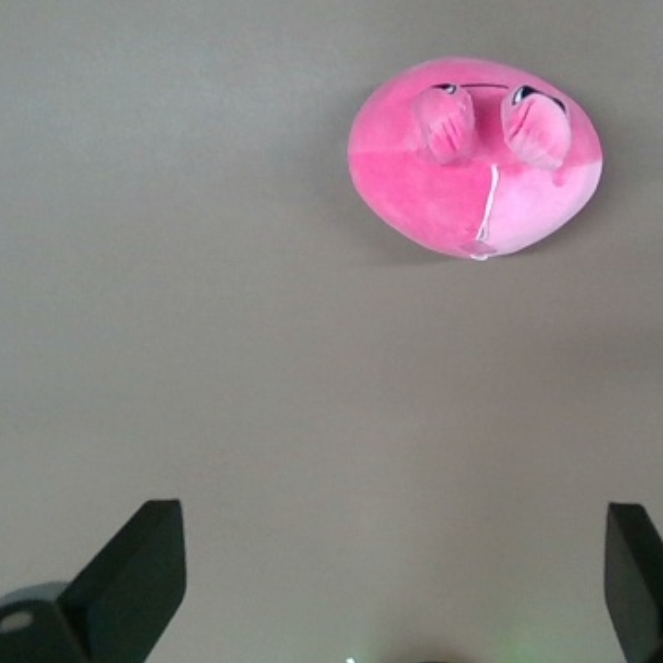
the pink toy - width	0.189 meters
